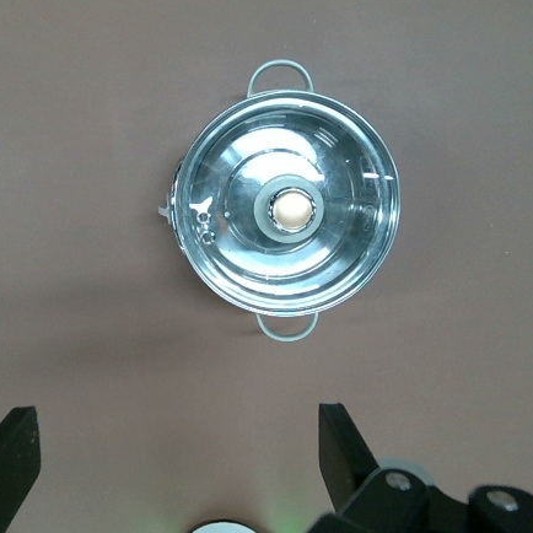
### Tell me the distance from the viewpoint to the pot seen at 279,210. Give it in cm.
45.7 cm

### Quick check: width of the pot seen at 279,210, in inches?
9.4 in

